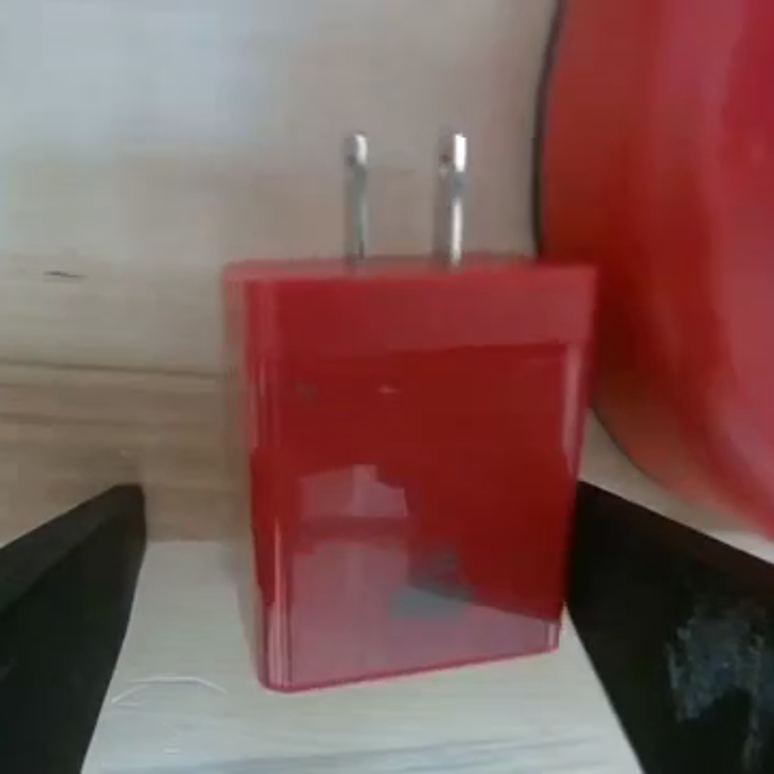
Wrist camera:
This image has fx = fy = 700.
### Check the distance from my fingertips to the red plug adapter. Measure in centimeters.
3.6 centimetres.

### what sideways move puts the gripper in line with the small metal prong near (452,158) (centimeters)?
Right: 1.4 centimetres.

### How much should the hand move up or down, in its own frame, to line up with the small metal prong near (452,158) (centimeters)?
Up: 5.3 centimetres.

### The small metal prong near (452,158): how far in front of the fingers, along the direction the hand points (centimeters)?
1.2 centimetres.

